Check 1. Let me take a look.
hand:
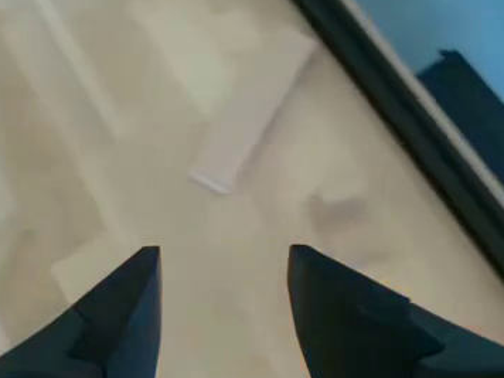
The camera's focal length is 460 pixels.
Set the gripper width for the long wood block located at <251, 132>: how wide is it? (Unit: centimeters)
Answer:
3.3
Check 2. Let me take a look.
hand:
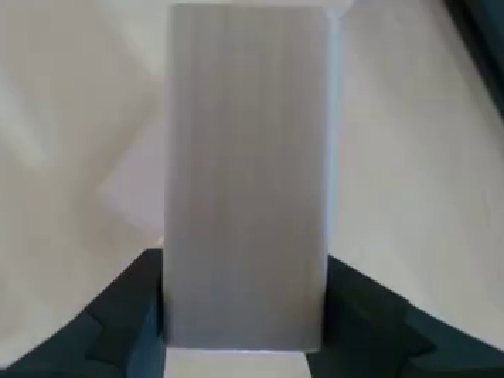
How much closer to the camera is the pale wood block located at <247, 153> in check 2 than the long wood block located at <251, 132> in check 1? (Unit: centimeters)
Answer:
22.0
